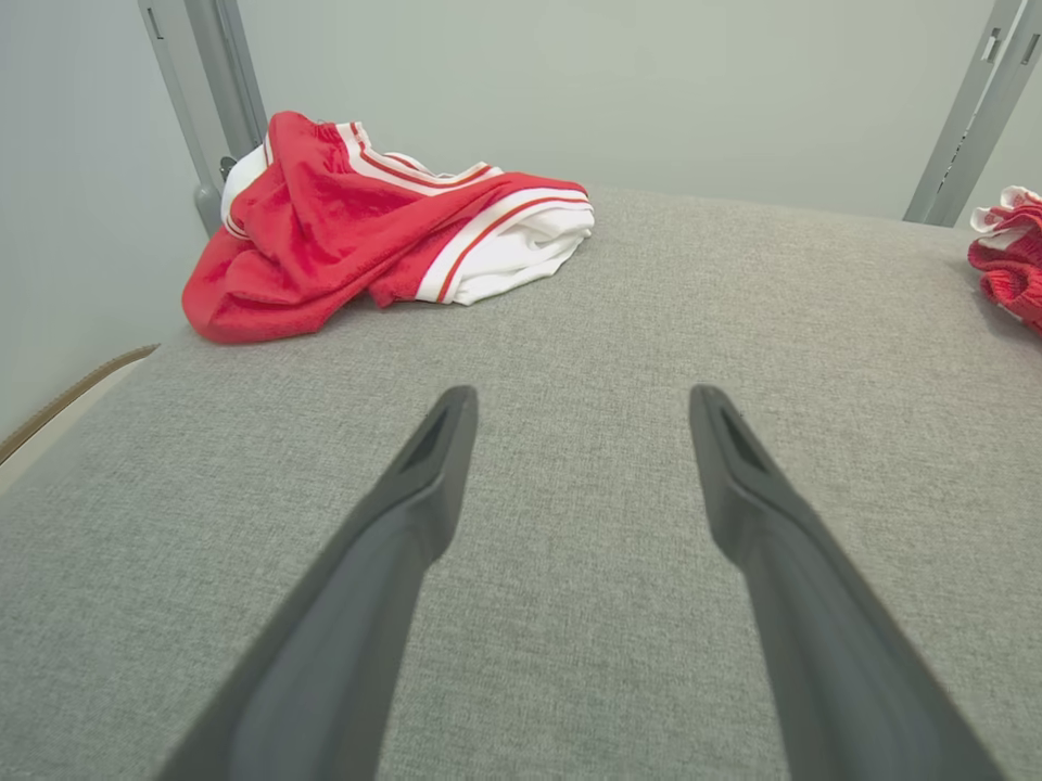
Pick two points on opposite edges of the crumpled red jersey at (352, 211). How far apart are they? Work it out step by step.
Physical size ≈ 23.5 cm
Edges: (212, 237), (545, 177)
Size in the image = √((545 − 212)² + (237 − 177)²) = 338 px
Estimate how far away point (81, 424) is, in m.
0.253
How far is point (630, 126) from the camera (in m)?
0.736
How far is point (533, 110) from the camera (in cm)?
74.2
